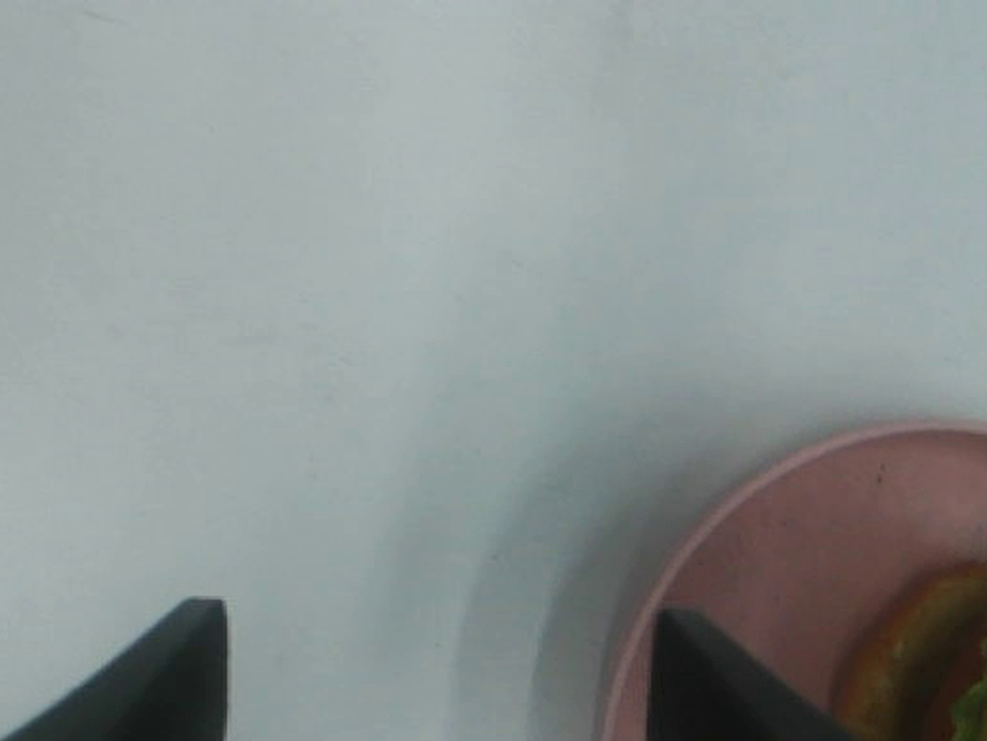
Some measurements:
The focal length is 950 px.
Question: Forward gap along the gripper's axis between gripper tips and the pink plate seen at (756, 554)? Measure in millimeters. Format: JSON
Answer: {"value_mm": 123}

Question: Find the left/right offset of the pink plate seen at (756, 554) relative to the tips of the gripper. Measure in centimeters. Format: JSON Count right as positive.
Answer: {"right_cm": 8.4}

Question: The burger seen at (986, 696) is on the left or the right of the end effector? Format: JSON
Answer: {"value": "right"}

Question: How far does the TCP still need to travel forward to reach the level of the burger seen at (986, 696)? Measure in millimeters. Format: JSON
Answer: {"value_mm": 82}

